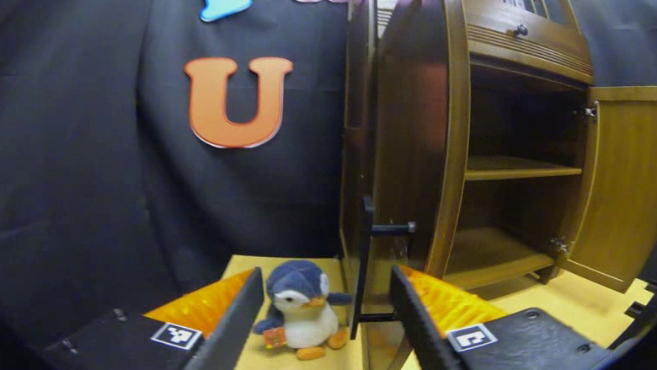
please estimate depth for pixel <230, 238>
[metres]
0.765 m
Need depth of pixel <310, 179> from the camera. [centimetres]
75.7 cm
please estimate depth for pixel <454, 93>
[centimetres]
11.8 cm
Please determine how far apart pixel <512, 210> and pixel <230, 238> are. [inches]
34.2 in
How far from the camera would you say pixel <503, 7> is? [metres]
0.303 m
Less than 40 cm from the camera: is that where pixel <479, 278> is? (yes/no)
No
